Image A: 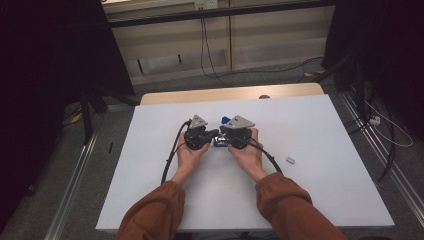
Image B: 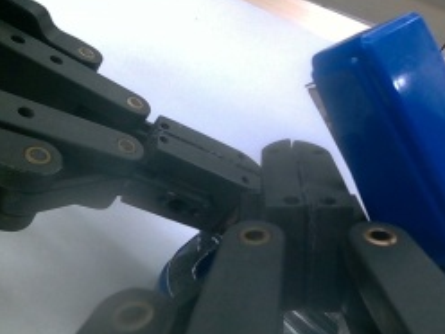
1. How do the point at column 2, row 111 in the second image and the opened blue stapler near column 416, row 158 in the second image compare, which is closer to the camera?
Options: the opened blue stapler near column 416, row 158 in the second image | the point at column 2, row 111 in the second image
the opened blue stapler near column 416, row 158 in the second image
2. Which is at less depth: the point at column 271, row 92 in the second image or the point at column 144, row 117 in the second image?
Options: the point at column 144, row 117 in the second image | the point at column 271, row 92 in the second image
the point at column 144, row 117 in the second image
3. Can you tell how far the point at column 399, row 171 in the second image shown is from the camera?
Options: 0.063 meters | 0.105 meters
0.063 meters
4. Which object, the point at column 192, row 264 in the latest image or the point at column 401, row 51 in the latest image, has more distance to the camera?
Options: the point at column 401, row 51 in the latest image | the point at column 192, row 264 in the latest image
the point at column 192, row 264 in the latest image
